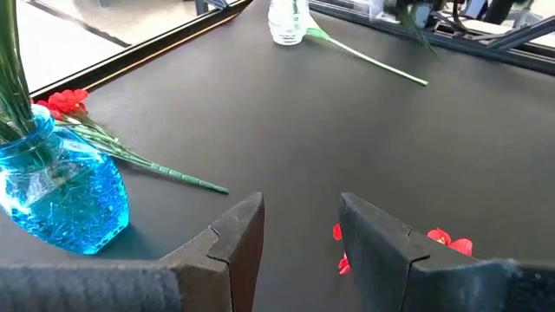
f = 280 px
[INFO] the spot at pixel (173, 214) distance to camera: 28.2 cm.
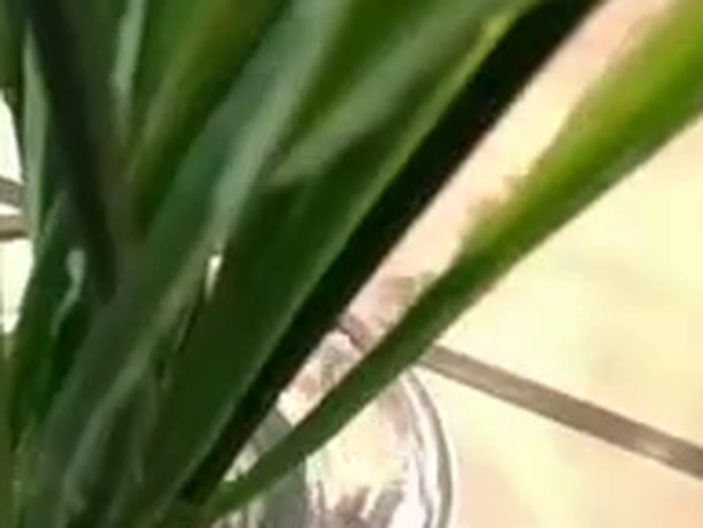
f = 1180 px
[INFO] the spot at pixel (136, 395) distance to camera: 8.1 cm.
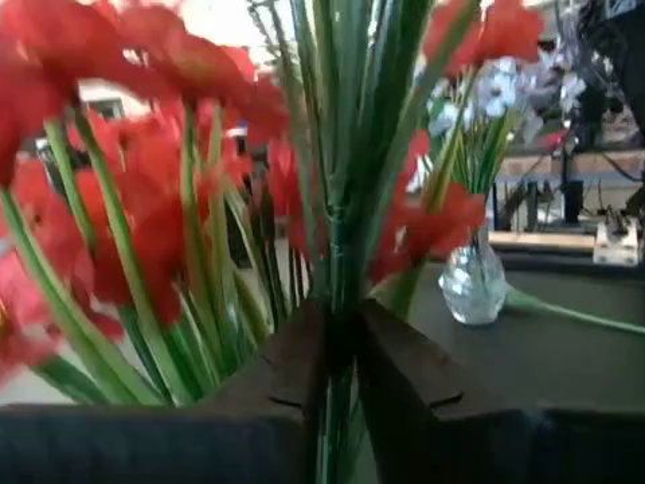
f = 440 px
[INFO] the spot at pixel (426, 428) distance to camera: 5.9 cm.
